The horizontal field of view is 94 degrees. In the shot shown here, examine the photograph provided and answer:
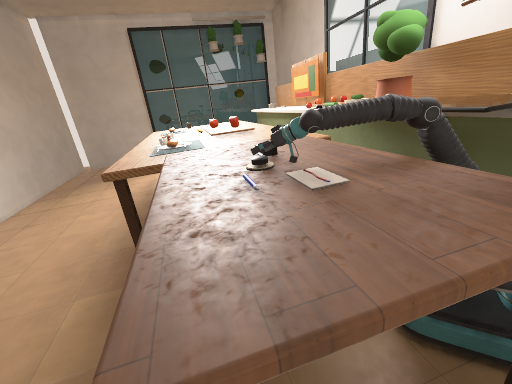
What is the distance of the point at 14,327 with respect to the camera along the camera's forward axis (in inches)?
54.54

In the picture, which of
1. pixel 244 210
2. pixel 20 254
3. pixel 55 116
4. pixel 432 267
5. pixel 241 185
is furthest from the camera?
pixel 55 116

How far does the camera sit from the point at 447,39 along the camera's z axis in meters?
2.275

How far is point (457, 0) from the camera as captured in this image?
2136 millimetres

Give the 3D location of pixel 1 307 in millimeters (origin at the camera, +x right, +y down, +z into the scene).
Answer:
(-1658, 752, 1556)

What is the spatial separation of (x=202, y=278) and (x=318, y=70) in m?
3.772

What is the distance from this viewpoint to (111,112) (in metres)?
5.421

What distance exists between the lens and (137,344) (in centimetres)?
27.2

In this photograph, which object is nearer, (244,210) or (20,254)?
(244,210)

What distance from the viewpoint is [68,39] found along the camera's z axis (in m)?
4.825

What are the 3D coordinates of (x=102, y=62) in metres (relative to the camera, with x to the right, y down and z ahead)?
(-3.275, -2.763, 5.096)

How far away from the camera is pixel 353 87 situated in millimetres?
2972

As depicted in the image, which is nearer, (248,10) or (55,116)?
(55,116)

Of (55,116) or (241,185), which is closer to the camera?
(241,185)

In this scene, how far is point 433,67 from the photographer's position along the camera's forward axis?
2017 millimetres

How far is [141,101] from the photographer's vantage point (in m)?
5.522

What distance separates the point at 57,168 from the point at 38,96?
1.347m

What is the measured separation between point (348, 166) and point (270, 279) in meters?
0.599

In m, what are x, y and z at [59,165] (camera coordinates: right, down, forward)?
(-3.804, -0.513, 4.624)

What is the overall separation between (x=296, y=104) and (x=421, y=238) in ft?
14.412

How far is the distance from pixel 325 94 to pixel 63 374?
3.854 meters

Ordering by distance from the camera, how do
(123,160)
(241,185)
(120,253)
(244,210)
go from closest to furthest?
(244,210), (241,185), (123,160), (120,253)

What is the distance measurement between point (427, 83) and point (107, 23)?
19.462 ft
